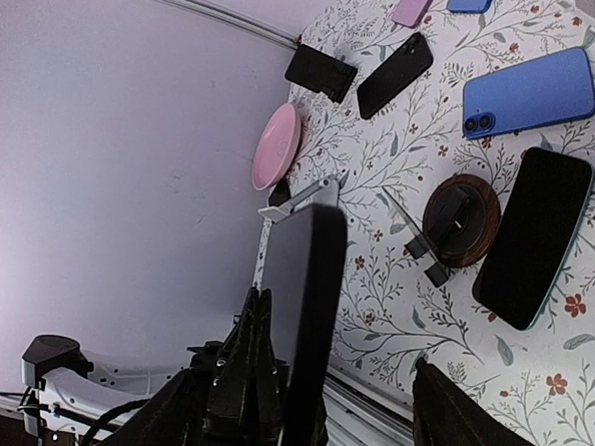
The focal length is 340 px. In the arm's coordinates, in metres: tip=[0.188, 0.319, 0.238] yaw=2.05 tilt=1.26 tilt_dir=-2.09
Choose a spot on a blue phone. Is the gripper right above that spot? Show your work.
Blue phone: pixel (546, 90)
Where the gripper would land: (562, 345)
Offset right in the image: about 0.064 m, ignoring height (the point only appears left of the landing spot because of the viewpoint)
Offset up in the image: about 0.207 m
Image right, in the arm's axes = (cos(yaw), sin(yaw)) = (cos(2.05), sin(2.05)) = (-0.461, 0.887)
Image up, in the arm's axes = (-sin(yaw), cos(yaw)) = (-0.887, -0.461)
Move = offset right * image right + offset up * image up = 0.064 * (-0.461, 0.887) + 0.207 * (-0.887, -0.461) = (-0.213, -0.039) m
Goal = tip + move = (0.188, 0.319) + (-0.213, -0.039) = (-0.025, 0.280) m
Length of the move = sqrt((-0.213)^2 + (-0.039)^2) = 0.217 m
Lined up (within 0.02 m)? 0.217 >= 0.02, so no
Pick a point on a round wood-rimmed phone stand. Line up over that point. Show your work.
Round wood-rimmed phone stand: pixel (468, 243)
Where the gripper would land: (562, 345)
Offset right in the image: about -0.064 m
Offset up in the image: about 0.110 m
Image right, in the arm's axes = (cos(yaw), sin(yaw)) = (cos(2.05), sin(2.05)) = (-0.461, 0.887)
Image up, in the arm's axes = (-sin(yaw), cos(yaw)) = (-0.887, -0.461)
Move = offset right * image right + offset up * image up = -0.064 * (-0.461, 0.887) + 0.110 * (-0.887, -0.461) = (-0.068, -0.107) m
Goal = tip + move = (0.188, 0.319) + (-0.068, -0.107) = (0.120, 0.212) m
Length of the move = sqrt((-0.068)^2 + (-0.107)^2) = 0.127 m
Lined up before moving (within 0.02 m)? 0.127 >= 0.02, so no
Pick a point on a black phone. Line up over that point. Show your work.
Black phone: pixel (553, 185)
Where the gripper would land: (562, 345)
Offset right in the image: about 0.031 m, ignoring height (the point only appears left of the landing spot because of the viewpoint)
Offset up in the image: about 0.123 m
Image right, in the arm's axes = (cos(yaw), sin(yaw)) = (cos(2.05), sin(2.05)) = (-0.461, 0.887)
Image up, in the arm's axes = (-sin(yaw), cos(yaw)) = (-0.887, -0.461)
Move = offset right * image right + offset up * image up = 0.031 * (-0.461, 0.887) + 0.123 * (-0.887, -0.461) = (-0.123, -0.029) m
Goal = tip + move = (0.188, 0.319) + (-0.123, -0.029) = (0.065, 0.290) m
Length of the move = sqrt((-0.123)^2 + (-0.029)^2) = 0.126 m
Lined up before moving (within 0.02 m)? 0.126 >= 0.02, so no
